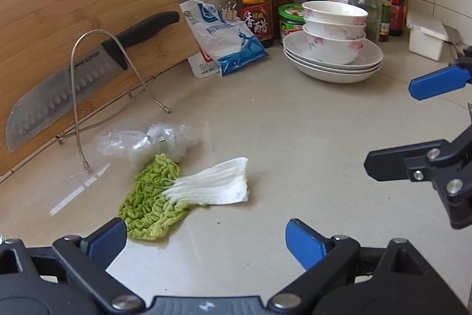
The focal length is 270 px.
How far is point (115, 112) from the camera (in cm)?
42.6
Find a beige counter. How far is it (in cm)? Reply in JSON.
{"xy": [301, 138], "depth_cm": 31.8}
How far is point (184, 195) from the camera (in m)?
0.263
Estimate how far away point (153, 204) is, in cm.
26.0
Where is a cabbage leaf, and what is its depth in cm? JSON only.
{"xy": [173, 197], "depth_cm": 26.3}
